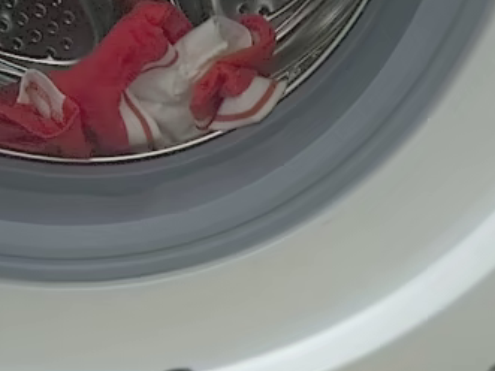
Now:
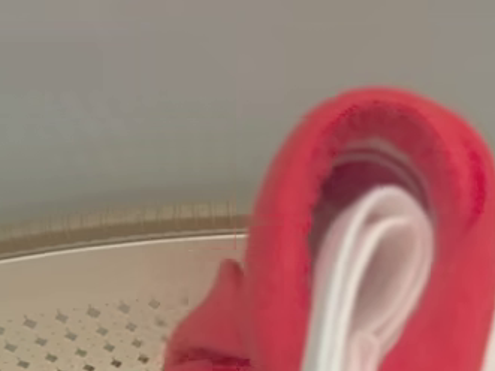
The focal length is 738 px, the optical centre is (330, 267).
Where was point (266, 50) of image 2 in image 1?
out of view
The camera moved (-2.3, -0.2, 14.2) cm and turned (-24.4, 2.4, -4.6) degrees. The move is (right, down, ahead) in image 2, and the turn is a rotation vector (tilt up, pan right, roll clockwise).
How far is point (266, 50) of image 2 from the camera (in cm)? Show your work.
In image 1: out of view, so can't triangulate
Depth: about 23.0 cm
